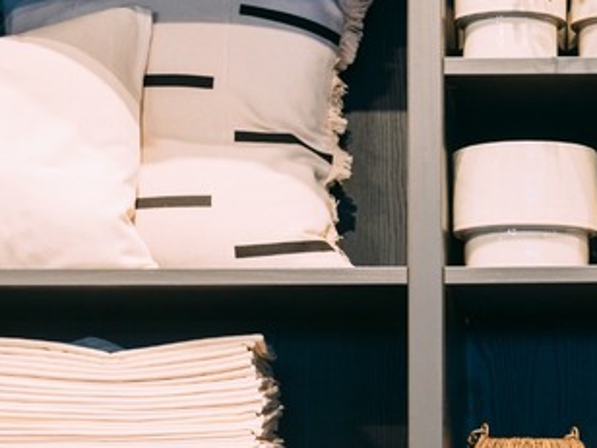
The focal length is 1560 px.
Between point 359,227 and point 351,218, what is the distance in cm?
2

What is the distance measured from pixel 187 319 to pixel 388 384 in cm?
32

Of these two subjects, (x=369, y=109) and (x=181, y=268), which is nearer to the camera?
(x=181, y=268)

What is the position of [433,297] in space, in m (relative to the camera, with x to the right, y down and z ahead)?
(0.17, 0.09, 1.94)

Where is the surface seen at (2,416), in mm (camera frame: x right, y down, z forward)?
(-386, 251, 2043)

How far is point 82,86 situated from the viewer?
2108 millimetres

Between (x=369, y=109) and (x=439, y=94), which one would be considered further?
(x=369, y=109)

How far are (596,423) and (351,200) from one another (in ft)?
1.64

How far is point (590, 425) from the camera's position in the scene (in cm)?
232

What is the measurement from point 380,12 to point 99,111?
20.6 inches

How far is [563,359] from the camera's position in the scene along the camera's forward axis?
91.5 inches

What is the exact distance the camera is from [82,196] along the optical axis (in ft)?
6.65

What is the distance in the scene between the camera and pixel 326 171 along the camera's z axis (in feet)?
7.46

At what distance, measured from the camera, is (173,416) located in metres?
2.03

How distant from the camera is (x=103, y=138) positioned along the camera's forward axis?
2088mm

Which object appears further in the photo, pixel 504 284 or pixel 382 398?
pixel 382 398

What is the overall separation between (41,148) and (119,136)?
0.11m

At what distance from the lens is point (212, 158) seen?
2.15 meters

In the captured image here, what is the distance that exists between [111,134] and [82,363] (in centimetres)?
31

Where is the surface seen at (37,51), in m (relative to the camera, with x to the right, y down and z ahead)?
(-0.35, -0.23, 2.12)

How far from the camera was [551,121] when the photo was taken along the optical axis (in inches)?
89.8
